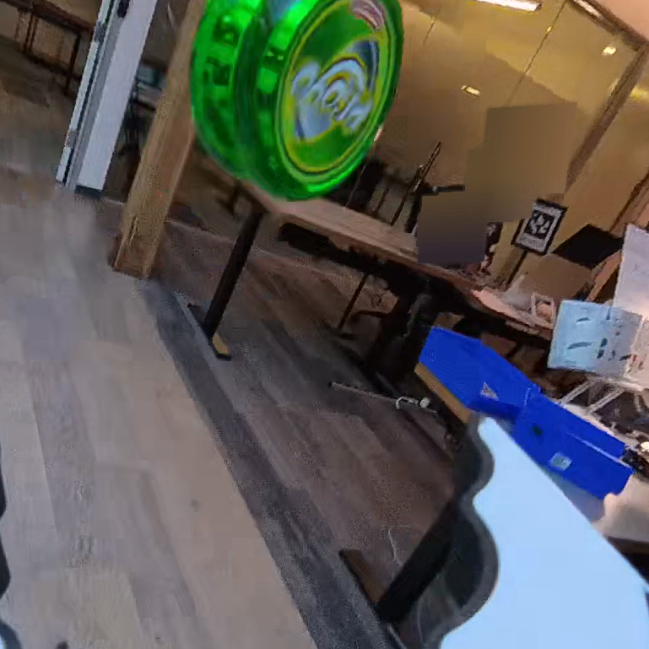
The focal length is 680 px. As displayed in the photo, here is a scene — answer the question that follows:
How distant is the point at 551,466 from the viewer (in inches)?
67.17

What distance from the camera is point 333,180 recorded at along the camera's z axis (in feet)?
0.639

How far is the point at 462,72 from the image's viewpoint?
222.57 inches

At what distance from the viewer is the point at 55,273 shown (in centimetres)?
324.9

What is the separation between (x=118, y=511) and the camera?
183.9 cm

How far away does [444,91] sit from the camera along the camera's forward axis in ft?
18.553

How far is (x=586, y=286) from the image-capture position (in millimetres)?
4037

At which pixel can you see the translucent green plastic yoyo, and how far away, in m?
(296, 65), 0.175 m

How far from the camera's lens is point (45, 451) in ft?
6.360
